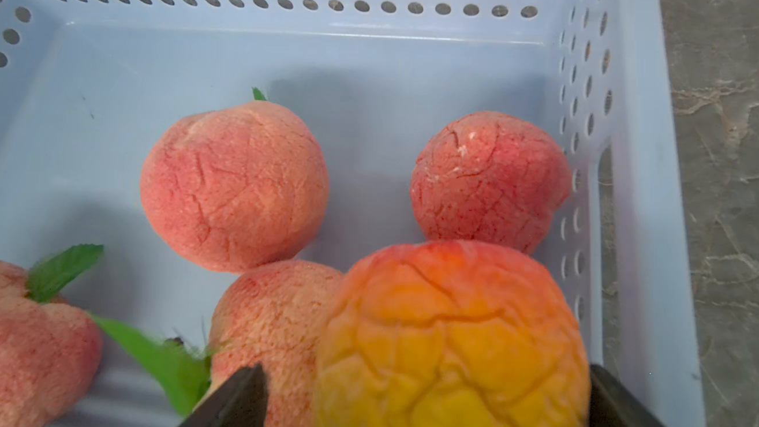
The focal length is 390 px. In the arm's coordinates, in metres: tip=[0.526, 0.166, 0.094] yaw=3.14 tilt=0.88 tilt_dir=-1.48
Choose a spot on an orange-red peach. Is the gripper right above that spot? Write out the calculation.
Orange-red peach: pixel (455, 376)
Where the gripper would land: (422, 383)
Error right in the image ≈ 0.009 m
Error up in the image ≈ 0.004 m
Image right, in the arm's axes = (cos(yaw), sin(yaw)) = (cos(3.14), sin(3.14)) = (-1.000, 0.002)
Image up, in the arm's axes = (-sin(yaw), cos(yaw)) = (-0.002, -1.000)
Move = error right × image right + error up × image up = 0.009 × (-1.000, 0.002) + 0.004 × (-0.002, -1.000) = (-0.009, -0.004) m
Target = tip + move = (0.526, 0.166) + (-0.009, -0.004) = (0.517, 0.162) m
Length of the move = √((-0.009)² + (-0.004)²) = 0.010 m
Lined up (within 0.02 m)? 0.010 < 0.02, so yes
